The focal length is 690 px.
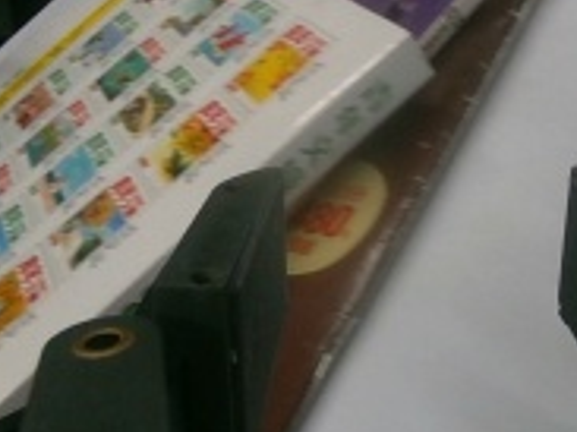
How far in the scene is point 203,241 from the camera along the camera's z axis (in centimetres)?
8.2

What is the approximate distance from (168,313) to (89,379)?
0.43 inches

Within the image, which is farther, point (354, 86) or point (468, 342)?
point (354, 86)

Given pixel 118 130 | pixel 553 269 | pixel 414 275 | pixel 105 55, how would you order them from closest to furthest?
pixel 553 269
pixel 414 275
pixel 118 130
pixel 105 55

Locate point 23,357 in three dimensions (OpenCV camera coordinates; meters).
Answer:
(-0.070, 0.038, 0.196)

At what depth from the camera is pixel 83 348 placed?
0.231ft

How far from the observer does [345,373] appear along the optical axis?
18.0cm

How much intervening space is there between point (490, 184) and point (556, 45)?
0.059 metres

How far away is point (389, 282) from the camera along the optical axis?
19.1 cm

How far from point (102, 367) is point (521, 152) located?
0.517ft

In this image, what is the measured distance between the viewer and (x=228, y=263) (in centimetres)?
7.7

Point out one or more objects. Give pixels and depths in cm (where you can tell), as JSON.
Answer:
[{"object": "wide dark book", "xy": [439, 80]}, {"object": "thick white book", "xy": [61, 140], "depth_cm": 25.7}]

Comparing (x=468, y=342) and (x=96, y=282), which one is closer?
(x=468, y=342)

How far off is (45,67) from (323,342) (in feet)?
0.625

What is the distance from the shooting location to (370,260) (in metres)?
0.190

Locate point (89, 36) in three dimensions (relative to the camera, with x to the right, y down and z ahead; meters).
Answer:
(-0.084, -0.077, 0.299)

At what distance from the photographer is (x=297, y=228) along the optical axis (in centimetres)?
21.1

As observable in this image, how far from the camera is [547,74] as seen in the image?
0.208m
